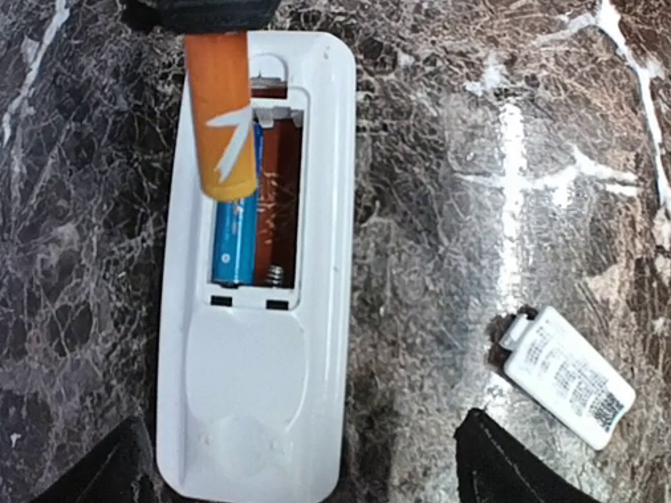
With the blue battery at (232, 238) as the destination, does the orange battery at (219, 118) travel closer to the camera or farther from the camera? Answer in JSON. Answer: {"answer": "farther"}
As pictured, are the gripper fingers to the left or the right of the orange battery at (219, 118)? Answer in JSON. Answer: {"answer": "right"}
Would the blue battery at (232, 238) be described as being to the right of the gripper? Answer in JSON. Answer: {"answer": false}
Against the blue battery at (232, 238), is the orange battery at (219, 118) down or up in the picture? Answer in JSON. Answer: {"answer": "up"}
